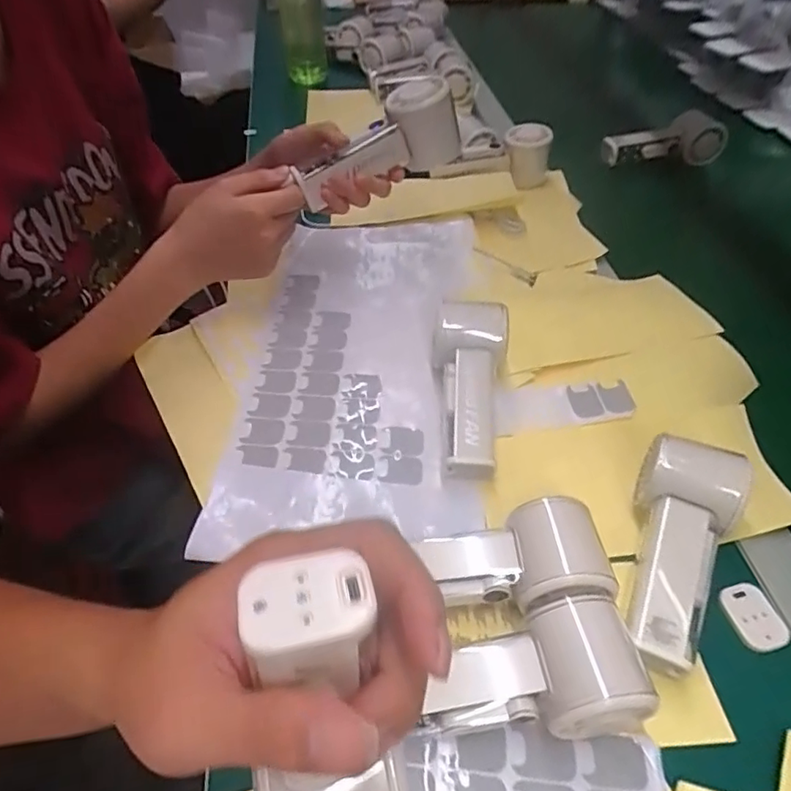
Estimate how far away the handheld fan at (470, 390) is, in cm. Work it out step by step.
Edges: (470, 301), (470, 478)
Actual size ≈ 14.0 cm
Size in pixels = 478 - 301 = 177 px
Focal length ≈ 560 px
Distance = focal length · actual size / size in pixels = 560 · 14.0 / 177 = 44.3 cm
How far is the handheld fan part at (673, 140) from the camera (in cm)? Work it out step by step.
Edges: (602, 139), (728, 137)
Actual size ≈ 16.5 cm
Size in pixels = √((728 - 602)² + (139 - 137)²) = 126 px
Distance = focal length · actual size / size in pixels = 560 · 16.5 / 126 = 73.3 cm
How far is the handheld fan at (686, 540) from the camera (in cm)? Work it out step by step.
Edges: (722, 448), (652, 668)
Actual size ≈ 14.6 cm
Size in pixels = √((722 - 652)² + (668 - 448)²) = 231 px
Distance = focal length · actual size / size in pixels = 560 · 14.6 / 231 = 35.4 cm
